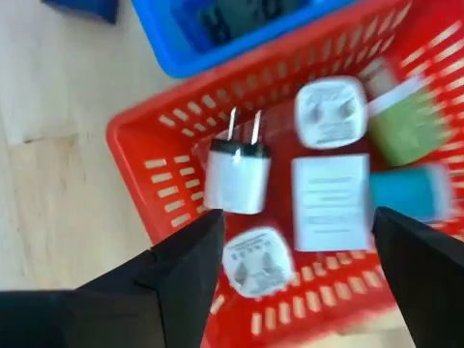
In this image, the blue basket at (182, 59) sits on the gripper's left.
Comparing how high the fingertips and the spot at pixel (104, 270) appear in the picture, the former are higher.
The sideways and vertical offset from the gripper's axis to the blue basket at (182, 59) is 0.049 m to the left and 0.054 m up.
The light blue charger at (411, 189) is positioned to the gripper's right.
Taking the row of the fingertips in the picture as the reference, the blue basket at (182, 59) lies above it.
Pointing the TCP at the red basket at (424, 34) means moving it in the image up.
